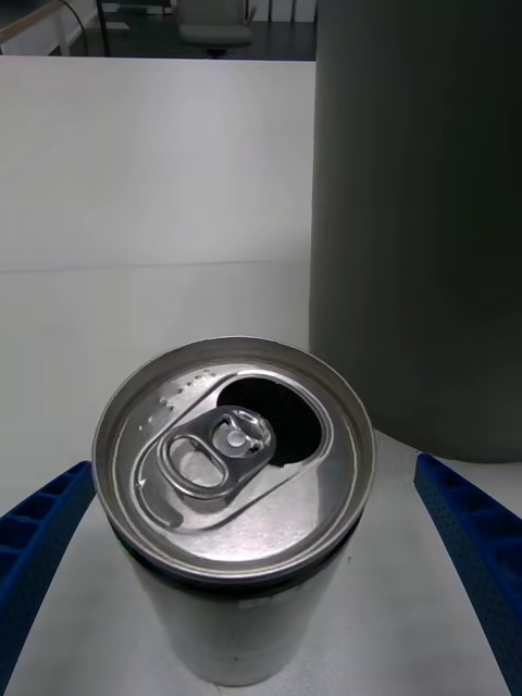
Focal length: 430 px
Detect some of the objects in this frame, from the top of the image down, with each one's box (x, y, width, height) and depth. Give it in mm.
dark gray cylinder: [310, 0, 212, 462], 140 mm
gray office chair: [177, 0, 80, 58], 2086 mm
silver soda can: [94, 337, 281, 348], 79 mm

